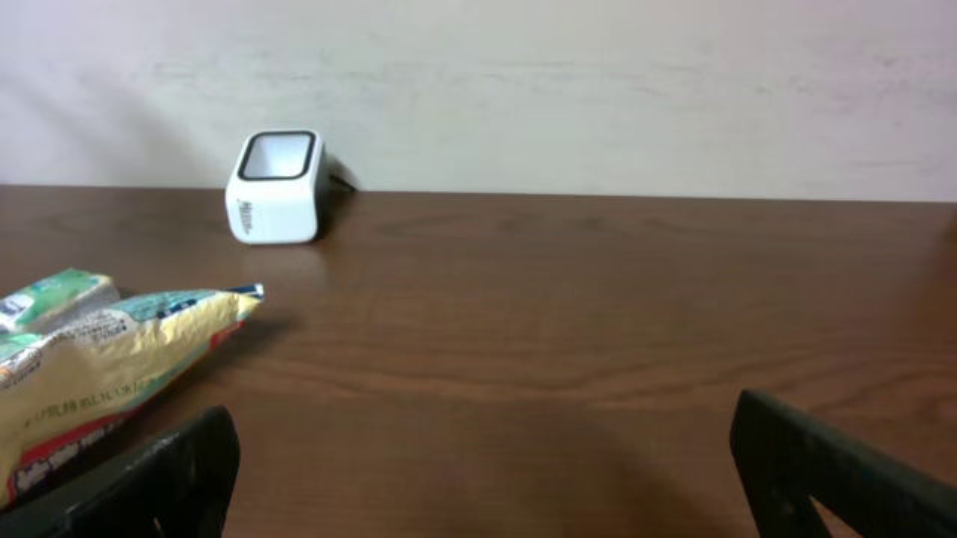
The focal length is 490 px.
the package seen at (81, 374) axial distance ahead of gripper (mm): 129
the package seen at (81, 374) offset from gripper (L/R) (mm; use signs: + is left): 204
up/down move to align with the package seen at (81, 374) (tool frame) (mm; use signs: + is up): -82
